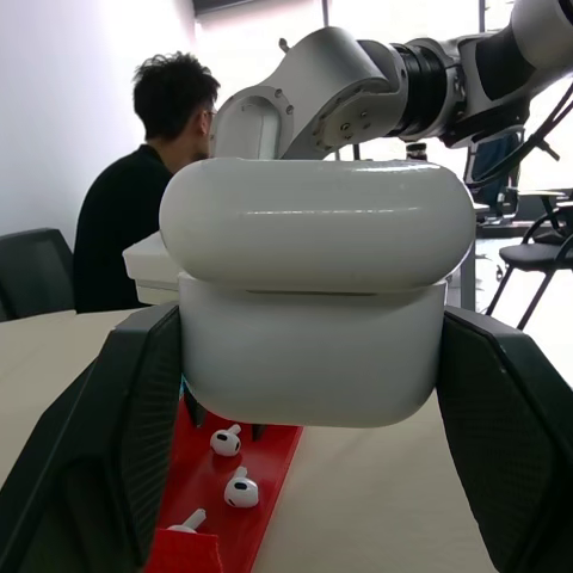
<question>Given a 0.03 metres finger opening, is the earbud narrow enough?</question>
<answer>yes</answer>
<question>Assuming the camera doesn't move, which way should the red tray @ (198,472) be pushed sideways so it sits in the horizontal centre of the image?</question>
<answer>right</answer>
